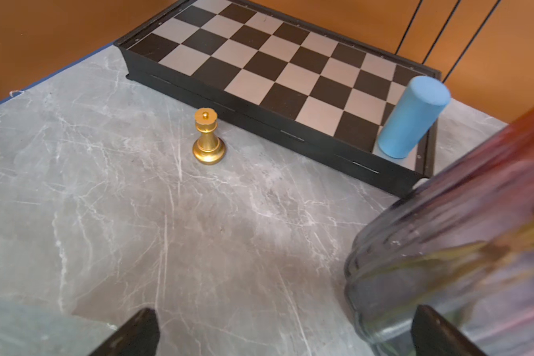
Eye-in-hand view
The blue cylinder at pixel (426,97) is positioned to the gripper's right.
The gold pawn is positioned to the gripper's left.
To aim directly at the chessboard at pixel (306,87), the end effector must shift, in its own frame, up.
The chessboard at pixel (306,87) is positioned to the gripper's right.
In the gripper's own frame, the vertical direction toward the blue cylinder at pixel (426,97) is up.
